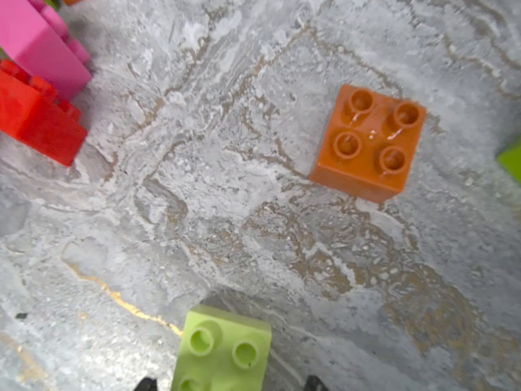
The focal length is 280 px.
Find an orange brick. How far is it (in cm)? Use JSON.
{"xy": [373, 133], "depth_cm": 10.3}
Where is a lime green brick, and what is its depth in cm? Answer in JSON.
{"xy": [225, 345], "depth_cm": 9.7}
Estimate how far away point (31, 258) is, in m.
0.13
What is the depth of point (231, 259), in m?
0.12
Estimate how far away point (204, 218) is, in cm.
12.5
